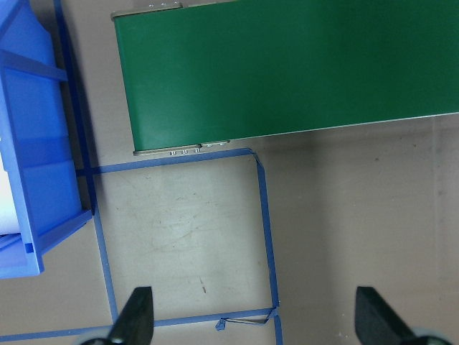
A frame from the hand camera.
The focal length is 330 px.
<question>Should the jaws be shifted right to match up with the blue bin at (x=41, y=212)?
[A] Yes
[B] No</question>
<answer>B</answer>
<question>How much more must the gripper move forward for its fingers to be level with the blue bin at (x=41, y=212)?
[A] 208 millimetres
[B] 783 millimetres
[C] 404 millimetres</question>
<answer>A</answer>
